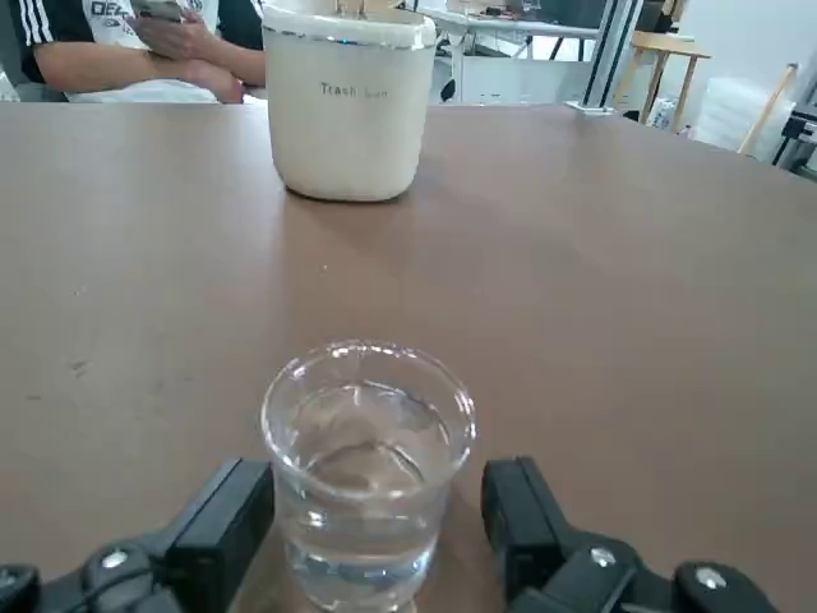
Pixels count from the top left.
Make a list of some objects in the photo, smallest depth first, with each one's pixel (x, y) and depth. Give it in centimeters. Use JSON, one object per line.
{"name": "white trash can", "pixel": [349, 92], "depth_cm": 35.5}
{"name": "wooden stool", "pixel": [665, 45], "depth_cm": 232.2}
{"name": "white desk", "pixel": [476, 79], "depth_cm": 247.9}

